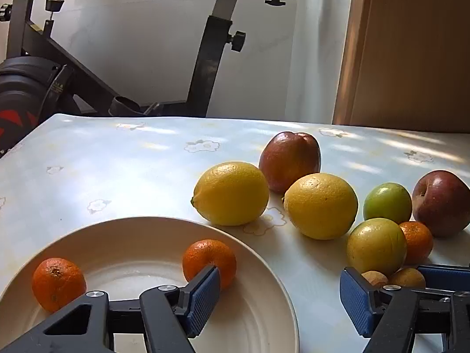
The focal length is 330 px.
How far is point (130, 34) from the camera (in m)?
0.944
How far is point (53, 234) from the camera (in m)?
0.246
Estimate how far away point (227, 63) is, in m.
1.063
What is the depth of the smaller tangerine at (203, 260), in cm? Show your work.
Real span: about 3.6 cm
Edge pixels: (183, 255), (236, 269)
Span in pixels = sqrt((236 - 183)^2 + (269 - 255)^2) = 55 px
Distance from the camera = focal length * real span / span in pixels = 330 * 3.6 / 55 = 21.6 cm
